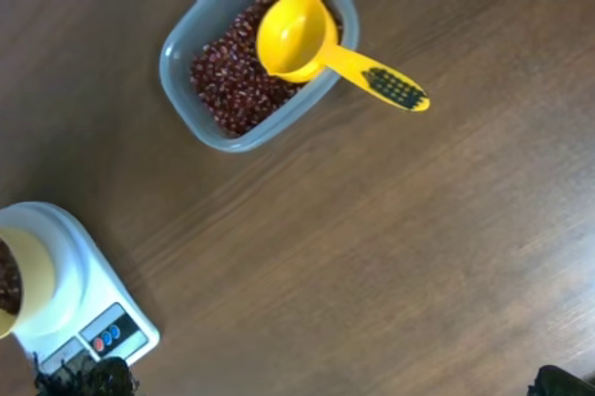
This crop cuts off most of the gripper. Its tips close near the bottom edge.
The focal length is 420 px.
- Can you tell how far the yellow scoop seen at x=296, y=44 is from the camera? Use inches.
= 13.3
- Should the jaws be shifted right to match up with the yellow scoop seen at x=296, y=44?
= no
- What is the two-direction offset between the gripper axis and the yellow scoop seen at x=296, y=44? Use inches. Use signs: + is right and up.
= -1.3, 2.7
